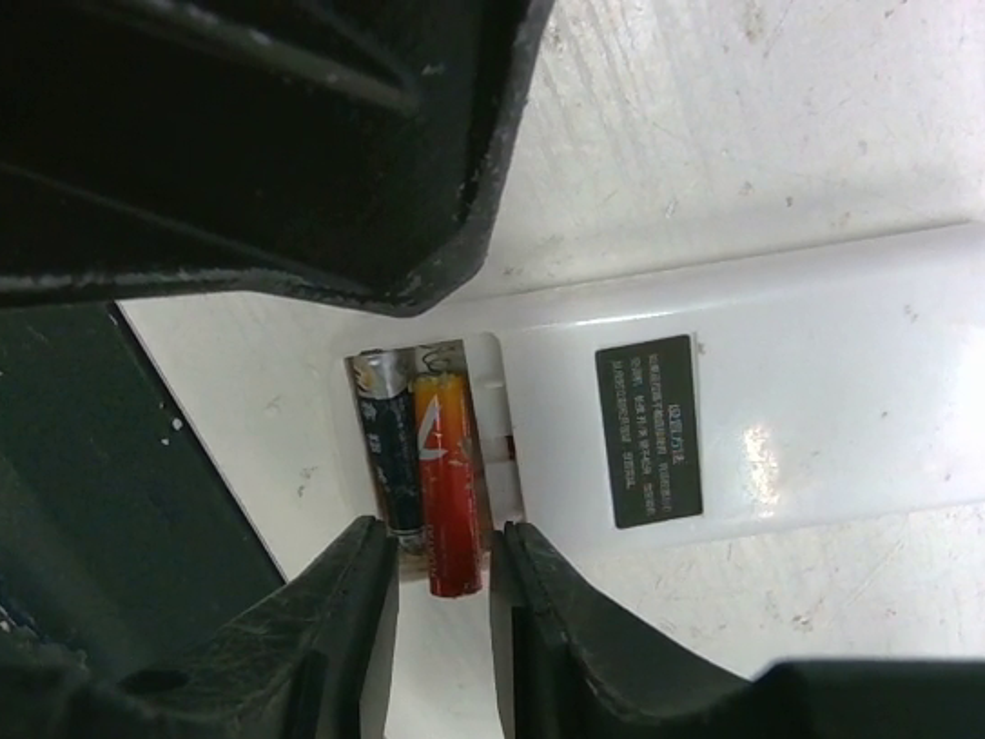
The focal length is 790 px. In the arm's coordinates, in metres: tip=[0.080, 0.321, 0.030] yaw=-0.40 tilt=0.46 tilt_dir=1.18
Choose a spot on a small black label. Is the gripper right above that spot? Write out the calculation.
Small black label: at (641, 371)
Where the gripper would land: (440, 531)
Offset right in the image ≈ 0.036 m
Offset up in the image ≈ 0.030 m
Image right, in the arm's axes = (cos(yaw), sin(yaw)) = (cos(-0.40), sin(-0.40)) = (0.921, -0.389)
Image up, in the arm's axes = (-sin(yaw), cos(yaw)) = (0.389, 0.921)
Move = offset right × image right + offset up × image up = 0.036 × (0.921, -0.389) + 0.030 × (0.389, 0.921) = (0.045, 0.014) m
Target = tip + move = (0.080, 0.321) + (0.045, 0.014) = (0.125, 0.335) m
Length of the move = √(0.045² + 0.014²) = 0.047 m
Lined up (within 0.02 m)? 0.047 ≥ 0.02, so no
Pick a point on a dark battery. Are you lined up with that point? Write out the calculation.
Dark battery: at (380, 367)
Where the gripper would land: (440, 531)
Offset right in the image ≈ -0.011 m
Offset up in the image ≈ 0.030 m
Image right, in the arm's axes = (cos(yaw), sin(yaw)) = (cos(-0.40), sin(-0.40)) = (0.921, -0.389)
Image up, in the arm's axes = (-sin(yaw), cos(yaw)) = (0.389, 0.921)
Move = offset right × image right + offset up × image up = -0.011 × (0.921, -0.389) + 0.030 × (0.389, 0.921) = (0.002, 0.032) m
Target = tip + move = (0.080, 0.321) + (0.002, 0.032) = (0.082, 0.353) m
Length of the move = √(0.002² + 0.032²) = 0.032 m
Lined up (within 0.02 m)? 0.032 ≥ 0.02, so no
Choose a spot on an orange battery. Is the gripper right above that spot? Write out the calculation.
Orange battery: at (443, 422)
Where the gripper would land: (440, 531)
Offset right in the image ≈ 0.001 m
Offset up in the image ≈ 0.021 m
Image right, in the arm's axes = (cos(yaw), sin(yaw)) = (cos(-0.40), sin(-0.40)) = (0.921, -0.389)
Image up, in the arm's axes = (-sin(yaw), cos(yaw)) = (0.389, 0.921)
Move = offset right × image right + offset up × image up = 0.001 × (0.921, -0.389) + 0.021 × (0.389, 0.921) = (0.009, 0.019) m
Target = tip + move = (0.080, 0.321) + (0.009, 0.019) = (0.089, 0.340) m
Length of the move = √(0.009² + 0.019²) = 0.021 m
Lined up (within 0.02 m)? 0.021 ≥ 0.02, so no
